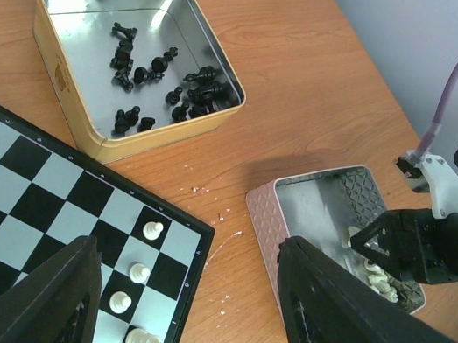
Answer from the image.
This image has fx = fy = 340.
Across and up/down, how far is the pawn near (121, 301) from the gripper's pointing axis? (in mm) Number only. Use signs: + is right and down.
[-54, 164]
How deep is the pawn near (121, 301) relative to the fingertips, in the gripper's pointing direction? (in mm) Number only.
118
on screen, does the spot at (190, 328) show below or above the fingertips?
below
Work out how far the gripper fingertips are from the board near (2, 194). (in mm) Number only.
233
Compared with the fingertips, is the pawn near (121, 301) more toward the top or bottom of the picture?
bottom
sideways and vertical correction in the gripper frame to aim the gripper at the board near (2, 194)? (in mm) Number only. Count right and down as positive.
[-151, 88]
